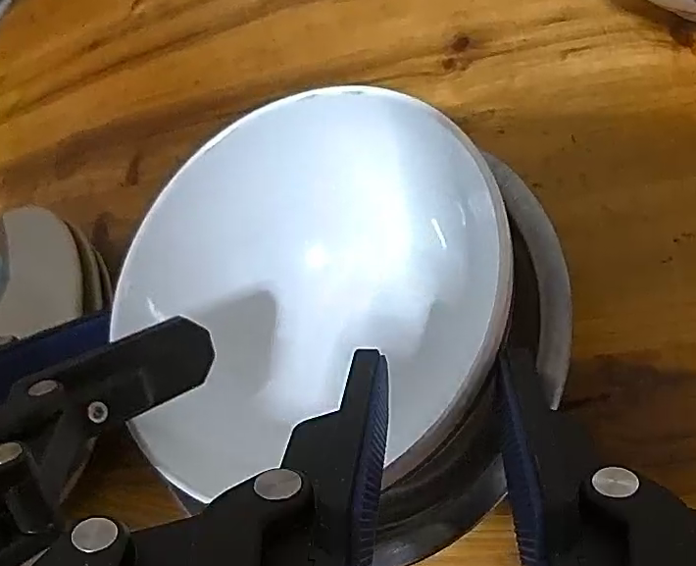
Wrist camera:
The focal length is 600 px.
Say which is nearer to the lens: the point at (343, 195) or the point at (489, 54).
point at (343, 195)
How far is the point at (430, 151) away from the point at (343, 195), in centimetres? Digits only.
3.3
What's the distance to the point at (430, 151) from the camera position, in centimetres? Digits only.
15.0
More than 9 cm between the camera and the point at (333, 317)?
Yep.
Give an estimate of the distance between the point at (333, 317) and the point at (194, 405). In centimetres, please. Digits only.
4.9
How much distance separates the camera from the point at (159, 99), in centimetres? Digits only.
31.0
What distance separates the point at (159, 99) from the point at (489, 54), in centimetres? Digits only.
18.4
